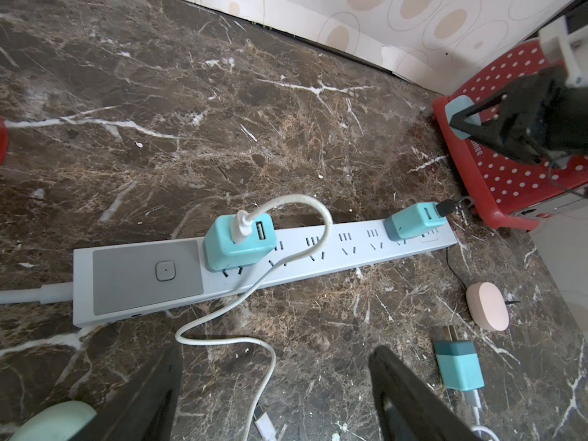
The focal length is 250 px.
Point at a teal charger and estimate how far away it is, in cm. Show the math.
Location: (416, 219)
Edges: (408, 207), (420, 234)
Size in pixels = √((420 - 408)² + (234 - 207)²) = 30 px
Physical size ≈ 3.0 cm
Depth = focal length · physical size / size in pixels = 250 · 3.0 / 30 = 25.0 cm
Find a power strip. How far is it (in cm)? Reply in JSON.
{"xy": [134, 279], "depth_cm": 16.2}
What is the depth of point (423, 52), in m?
0.568
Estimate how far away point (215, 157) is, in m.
0.260
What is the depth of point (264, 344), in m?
0.207
